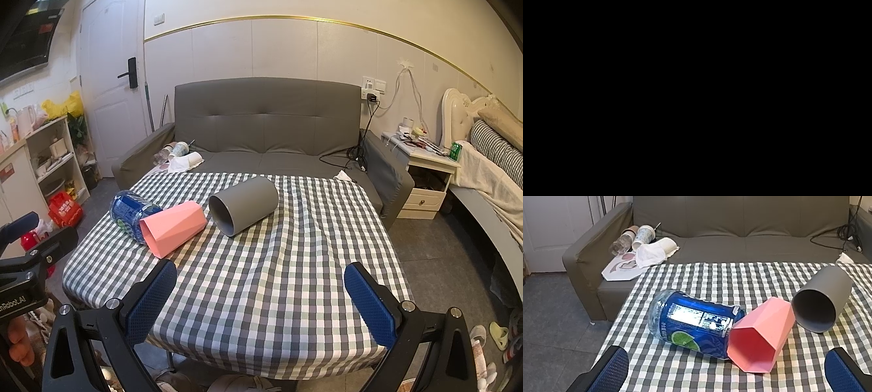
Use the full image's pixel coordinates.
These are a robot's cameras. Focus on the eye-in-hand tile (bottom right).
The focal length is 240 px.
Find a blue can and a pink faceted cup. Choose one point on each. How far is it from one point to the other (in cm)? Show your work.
Blue can: pixel (692, 322), depth ≈ 27.1 cm
Pink faceted cup: pixel (760, 340), depth ≈ 25.4 cm
Difference across the image ≈ 7.8 cm
Depth difference = 27.1 − 25.4 = 1.7 cm
Total distance = √(difference across the image² + depth difference²) = √(7.8² + 1.7²) = 8.0 cm
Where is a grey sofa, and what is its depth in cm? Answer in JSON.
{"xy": [739, 217], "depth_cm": 118.0}
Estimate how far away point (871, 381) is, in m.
0.07
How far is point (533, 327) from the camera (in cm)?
104.5
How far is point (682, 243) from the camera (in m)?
1.12
